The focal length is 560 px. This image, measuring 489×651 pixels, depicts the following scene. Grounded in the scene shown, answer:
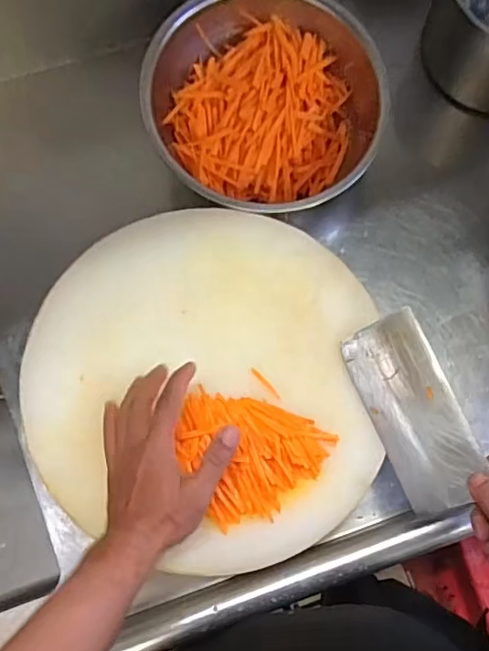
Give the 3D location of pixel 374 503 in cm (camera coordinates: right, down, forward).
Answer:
(14.5, 19.9, 59.5)

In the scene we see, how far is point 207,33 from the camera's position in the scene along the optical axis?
686mm

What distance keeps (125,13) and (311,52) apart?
0.656 feet

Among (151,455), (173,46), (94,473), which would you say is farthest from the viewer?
(173,46)

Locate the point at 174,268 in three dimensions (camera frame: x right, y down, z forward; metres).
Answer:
(-0.068, -0.052, 0.601)

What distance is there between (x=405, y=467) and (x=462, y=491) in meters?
0.058

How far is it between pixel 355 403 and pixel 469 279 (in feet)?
0.772

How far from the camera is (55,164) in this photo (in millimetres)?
752

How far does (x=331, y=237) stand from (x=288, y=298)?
0.148 metres

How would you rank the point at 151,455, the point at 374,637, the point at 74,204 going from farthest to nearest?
the point at 74,204 → the point at 151,455 → the point at 374,637

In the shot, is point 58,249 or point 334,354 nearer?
point 334,354

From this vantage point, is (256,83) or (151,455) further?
(256,83)

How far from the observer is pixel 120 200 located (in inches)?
30.49

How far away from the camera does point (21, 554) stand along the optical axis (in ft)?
3.023

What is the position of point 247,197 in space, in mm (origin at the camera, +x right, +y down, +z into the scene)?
(7, -133, 667)

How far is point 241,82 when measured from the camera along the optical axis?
0.662 metres

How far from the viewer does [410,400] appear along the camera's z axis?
52.3cm

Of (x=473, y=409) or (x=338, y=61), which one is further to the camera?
(x=338, y=61)

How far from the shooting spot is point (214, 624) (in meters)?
0.527

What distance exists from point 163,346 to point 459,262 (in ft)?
1.182

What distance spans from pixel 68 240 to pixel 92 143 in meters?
0.118

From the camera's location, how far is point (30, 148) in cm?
74.4

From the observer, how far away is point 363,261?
26.62 inches
